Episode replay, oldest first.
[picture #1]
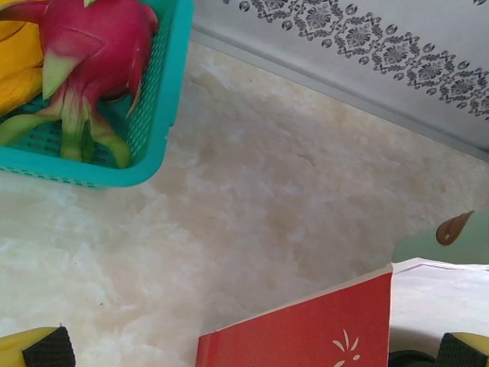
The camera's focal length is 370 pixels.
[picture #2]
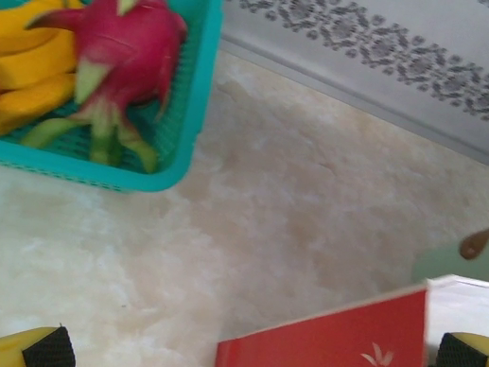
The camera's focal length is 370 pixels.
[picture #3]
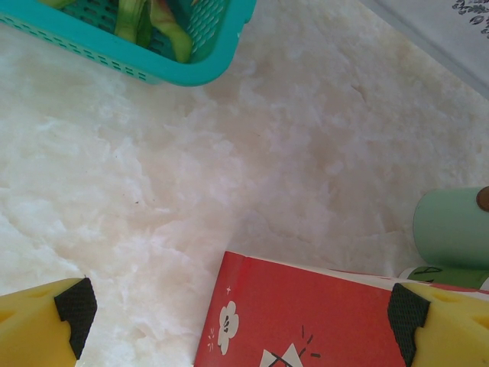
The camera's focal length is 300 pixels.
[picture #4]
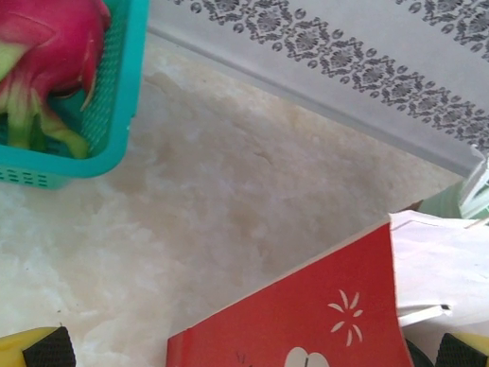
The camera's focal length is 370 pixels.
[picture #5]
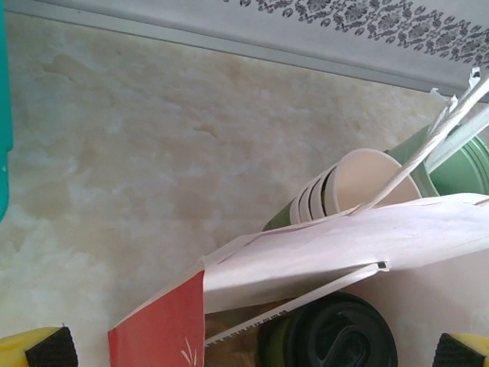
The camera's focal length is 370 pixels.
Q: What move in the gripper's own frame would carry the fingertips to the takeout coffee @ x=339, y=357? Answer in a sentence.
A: I can touch the takeout coffee @ x=339, y=357 with my fingertips by moving 5.8 centimetres to the right, 13.0 centimetres down and 11.8 centimetres forward.
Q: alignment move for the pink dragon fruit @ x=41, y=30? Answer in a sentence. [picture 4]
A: To center the pink dragon fruit @ x=41, y=30 on the tool axis, the gripper moves 16.9 centimetres to the left and 7.4 centimetres up.
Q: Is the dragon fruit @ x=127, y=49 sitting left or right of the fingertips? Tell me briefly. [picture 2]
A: Measured against the claw, the dragon fruit @ x=127, y=49 lies left.
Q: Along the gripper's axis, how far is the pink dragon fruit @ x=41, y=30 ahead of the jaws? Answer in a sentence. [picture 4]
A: The forward offset of the pink dragon fruit @ x=41, y=30 from the gripper's fingertips along the approach axis is 25.4 centimetres.
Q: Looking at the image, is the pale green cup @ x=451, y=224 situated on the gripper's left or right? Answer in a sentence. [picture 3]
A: The side of the gripper that the pale green cup @ x=451, y=224 is on is the right.
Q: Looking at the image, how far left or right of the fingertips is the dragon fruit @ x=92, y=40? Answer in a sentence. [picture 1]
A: Relative to the jaws, the side-to-side position of the dragon fruit @ x=92, y=40 is 13.7 centimetres to the left.
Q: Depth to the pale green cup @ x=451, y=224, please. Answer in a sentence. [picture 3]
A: The camera is separated from the pale green cup @ x=451, y=224 by 33.8 centimetres.
